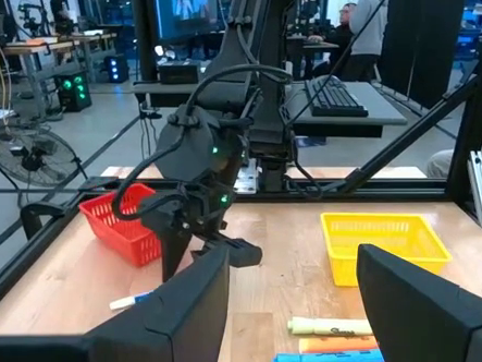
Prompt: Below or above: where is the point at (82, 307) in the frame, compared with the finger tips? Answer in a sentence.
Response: In the frame, the point at (82, 307) is below the finger tips.

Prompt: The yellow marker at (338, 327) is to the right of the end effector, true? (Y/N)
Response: Y

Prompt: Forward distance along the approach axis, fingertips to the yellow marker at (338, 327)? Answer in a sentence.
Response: The fingertips would draw even with the yellow marker at (338, 327) after a forward move of 221 mm.

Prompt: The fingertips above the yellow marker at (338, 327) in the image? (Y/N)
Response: Y.

